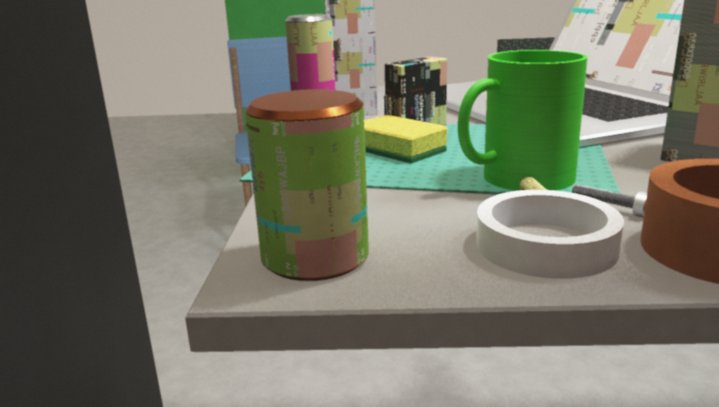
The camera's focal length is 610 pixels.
Guess how far point column 498, row 237 is from the lens. (Unit: metres) Roughly is fine. Leave out the unit.
0.39

How far does the camera sit from the sponge at column 404, row 138 in metres? Roughly is fine. Leave out the unit.
0.60

Could you figure out which of the can at column 309, row 182 and the bolt at column 614, row 197 is farther away?
bolt

